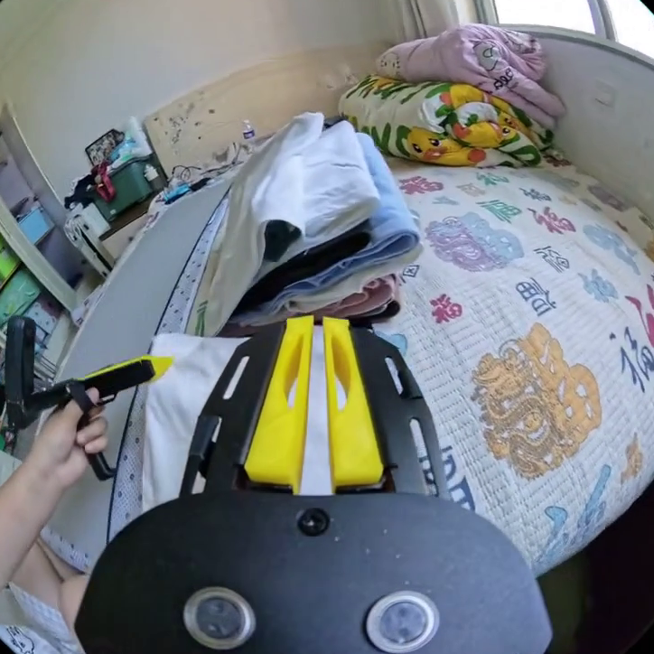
1. Find the depth of the spot at pixel <304, 140>. Measure in centimeters.
roughly 37.8 centimetres
2. The spot at pixel <154, 485> — depth? Measure in centimeters.
roughly 30.4 centimetres
3. Camera-to-spot at pixel <522, 389> range? Measure in centimeters.
roughly 29.5 centimetres
4. Which lies at a shorter distance from the camera: the spot at pixel <515, 327> or the spot at pixel <177, 277>?
the spot at pixel <515, 327>
5. Find the distance between the spot at pixel <522, 389> and the spot at pixel <187, 322>. Measure in centimeters.
roughly 67.5 centimetres
6. depth from camera for the spot at pixel <187, 322>
Measure in centimeters.
roughly 56.2 centimetres
7. Camera-to-spot at pixel <117, 493> range? Measure in centimeters.
roughly 30.2 centimetres
